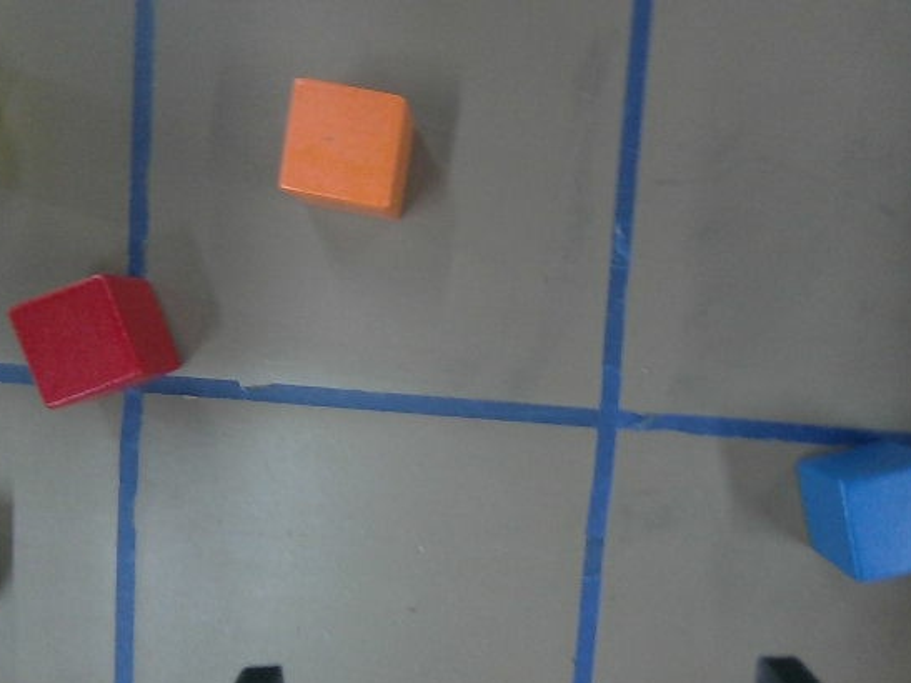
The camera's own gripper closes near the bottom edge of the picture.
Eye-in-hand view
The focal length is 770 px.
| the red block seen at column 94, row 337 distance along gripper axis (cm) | 19.5 |
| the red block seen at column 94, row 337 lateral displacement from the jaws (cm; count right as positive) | -17.6 |
